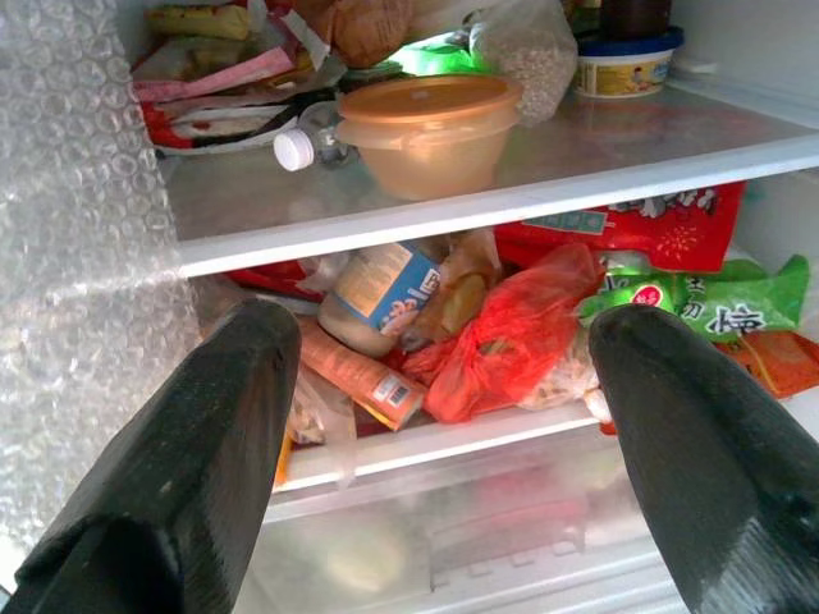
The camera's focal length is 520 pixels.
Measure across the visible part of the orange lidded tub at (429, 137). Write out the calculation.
Actual span: about 11.2 cm
Edges: (339, 141), (508, 135)
Span in pixels = sqrt((508 - 339)^2 + (141 - 135)^2) = 169 px
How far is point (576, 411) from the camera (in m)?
0.464
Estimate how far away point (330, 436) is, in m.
0.478
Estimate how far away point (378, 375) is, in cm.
47.3
